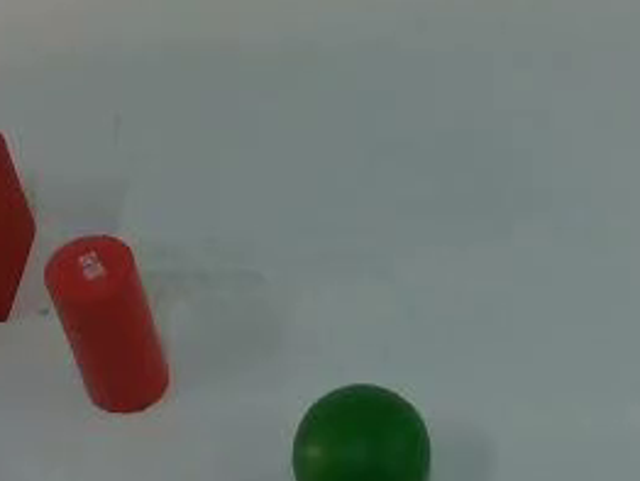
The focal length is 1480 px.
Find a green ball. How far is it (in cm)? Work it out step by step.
Position in the image: (360, 443)
Opposite edges: (294, 452), (428, 452)
Apparent size = 428 − 294 = 134 px
Physical size ≈ 4.2 cm
Depth = focal length × physical size ÷ apparent size = 1480 × 4.2 ÷ 134 = 46.4 cm
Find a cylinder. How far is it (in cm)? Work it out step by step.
Position in the image: (94, 279)
Opposite edges: (69, 337), (150, 310)
Apparent size = √((150 − 69)² + (337 − 310)²) = 85 px
Physical size ≈ 2.7 cm
Depth = focal length × physical size ÷ apparent size = 1480 × 2.7 ÷ 85 = 47.0 cm
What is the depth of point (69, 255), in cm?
47.6
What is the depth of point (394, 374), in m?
0.52
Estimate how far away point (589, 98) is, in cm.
60.3
